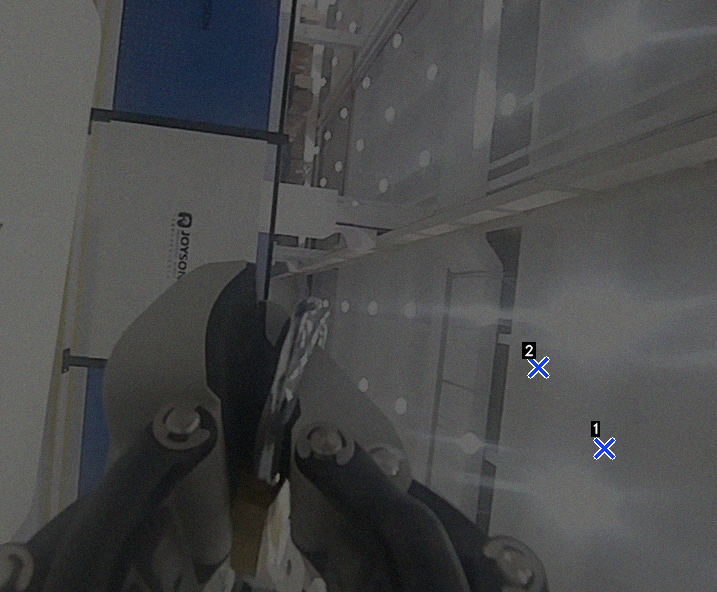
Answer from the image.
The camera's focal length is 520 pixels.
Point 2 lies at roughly 4.50 metres from the camera.
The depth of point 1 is 3.84 metres.
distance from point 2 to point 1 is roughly 0.85 metres
